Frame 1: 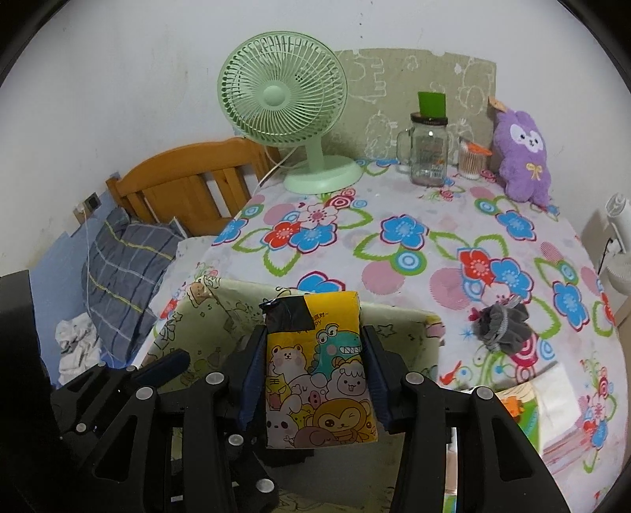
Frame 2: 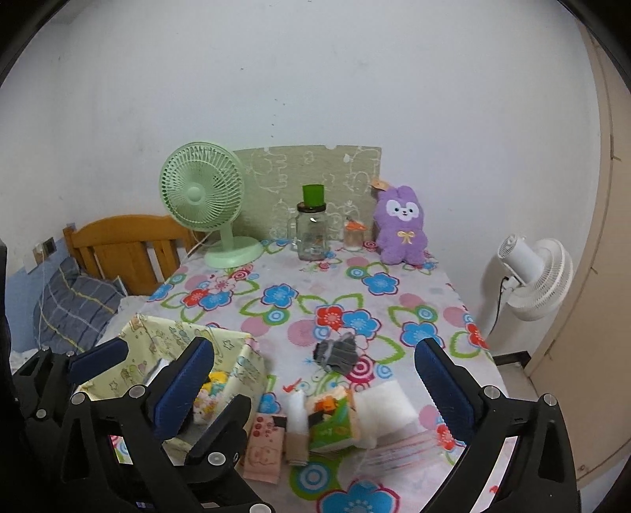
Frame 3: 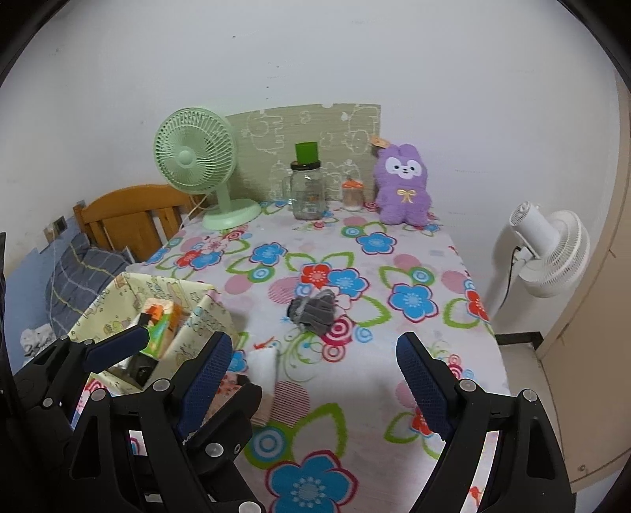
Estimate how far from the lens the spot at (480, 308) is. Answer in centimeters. 32.2
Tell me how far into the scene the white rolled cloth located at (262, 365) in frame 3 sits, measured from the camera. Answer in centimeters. 26.0
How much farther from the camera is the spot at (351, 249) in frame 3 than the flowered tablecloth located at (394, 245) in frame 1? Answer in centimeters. 15.0
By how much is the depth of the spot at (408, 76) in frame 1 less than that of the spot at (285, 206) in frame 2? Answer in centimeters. 33.5
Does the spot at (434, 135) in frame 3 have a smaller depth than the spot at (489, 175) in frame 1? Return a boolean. false
